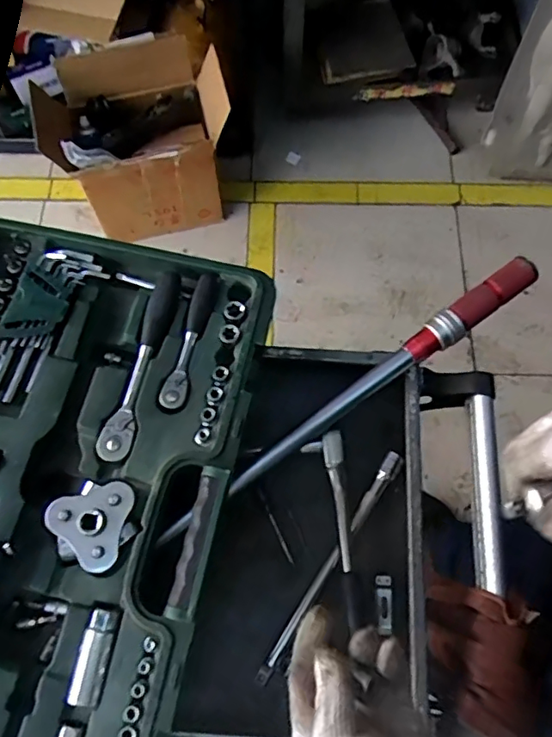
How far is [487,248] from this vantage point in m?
1.632

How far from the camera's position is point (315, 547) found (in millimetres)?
580

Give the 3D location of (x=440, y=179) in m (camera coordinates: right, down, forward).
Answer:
(0.516, -0.591, 1.741)

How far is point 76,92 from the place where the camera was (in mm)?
1428

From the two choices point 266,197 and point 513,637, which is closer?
point 513,637

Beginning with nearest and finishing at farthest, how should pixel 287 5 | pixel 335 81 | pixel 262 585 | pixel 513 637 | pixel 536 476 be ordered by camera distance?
pixel 536 476 < pixel 513 637 < pixel 262 585 < pixel 287 5 < pixel 335 81

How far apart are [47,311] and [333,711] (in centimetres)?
43.6

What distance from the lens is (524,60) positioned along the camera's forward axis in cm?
145.0

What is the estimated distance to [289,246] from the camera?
5.403ft

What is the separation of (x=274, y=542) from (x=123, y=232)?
1.231 metres

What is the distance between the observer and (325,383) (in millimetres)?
619

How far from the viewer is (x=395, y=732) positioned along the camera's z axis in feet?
1.128

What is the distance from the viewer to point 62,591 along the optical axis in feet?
1.535

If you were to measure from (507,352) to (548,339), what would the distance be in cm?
12.1

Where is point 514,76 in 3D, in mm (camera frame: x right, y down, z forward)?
(639, -781, 1488)

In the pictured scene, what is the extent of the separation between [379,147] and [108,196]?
33.15 inches

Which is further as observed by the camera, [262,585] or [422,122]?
[422,122]

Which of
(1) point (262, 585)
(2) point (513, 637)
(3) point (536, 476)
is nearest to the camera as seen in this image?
(3) point (536, 476)

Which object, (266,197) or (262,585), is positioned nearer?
(262,585)

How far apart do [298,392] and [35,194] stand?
1.407 metres

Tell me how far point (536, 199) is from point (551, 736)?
160.8 cm

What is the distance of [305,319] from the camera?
5.047ft

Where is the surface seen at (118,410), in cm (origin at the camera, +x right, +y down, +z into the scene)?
(-14.8, 3.9, 52.3)
